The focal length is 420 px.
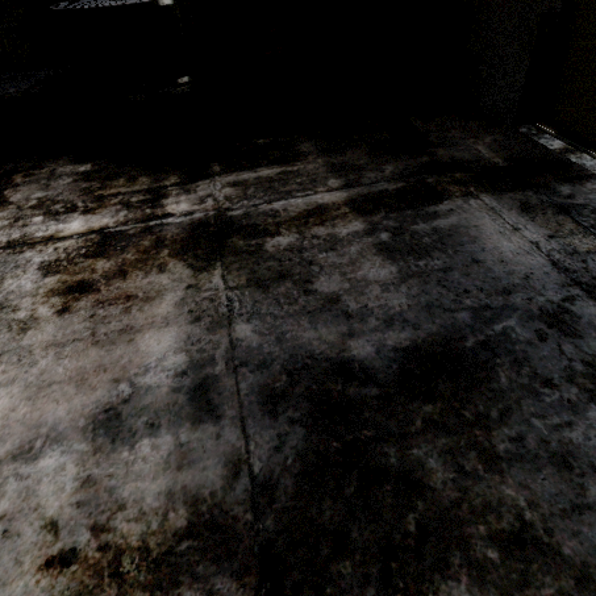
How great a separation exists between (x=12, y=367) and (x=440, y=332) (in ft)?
10.3

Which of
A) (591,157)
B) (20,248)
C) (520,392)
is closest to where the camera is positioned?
(520,392)

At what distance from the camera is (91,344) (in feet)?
10.6

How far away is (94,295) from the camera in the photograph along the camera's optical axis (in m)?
3.70

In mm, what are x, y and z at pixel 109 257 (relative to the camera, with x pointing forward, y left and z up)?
(4142, 1846, 398)

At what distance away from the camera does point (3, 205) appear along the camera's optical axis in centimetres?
523

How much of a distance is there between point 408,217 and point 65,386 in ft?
11.0

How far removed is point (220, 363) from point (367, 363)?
1.03m

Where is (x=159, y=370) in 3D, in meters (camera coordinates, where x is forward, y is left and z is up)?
(2.97, 0.98, -0.51)

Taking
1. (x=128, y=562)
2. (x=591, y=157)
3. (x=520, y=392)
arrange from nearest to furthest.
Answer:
1. (x=128, y=562)
2. (x=520, y=392)
3. (x=591, y=157)

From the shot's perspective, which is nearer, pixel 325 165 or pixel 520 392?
pixel 520 392

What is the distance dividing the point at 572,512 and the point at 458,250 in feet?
7.40

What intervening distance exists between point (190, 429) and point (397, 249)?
7.80ft

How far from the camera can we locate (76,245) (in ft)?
14.3

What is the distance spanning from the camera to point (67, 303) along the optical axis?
3.65 metres

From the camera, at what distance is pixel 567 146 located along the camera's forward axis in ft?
17.0

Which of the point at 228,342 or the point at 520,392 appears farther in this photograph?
the point at 228,342

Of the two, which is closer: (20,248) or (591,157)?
(20,248)

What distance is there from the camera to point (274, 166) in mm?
5452

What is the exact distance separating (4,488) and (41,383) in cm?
77

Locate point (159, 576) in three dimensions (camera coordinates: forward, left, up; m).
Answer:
(1.99, 0.66, -1.33)

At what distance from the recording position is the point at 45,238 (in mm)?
4526

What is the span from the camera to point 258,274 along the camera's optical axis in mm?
3733
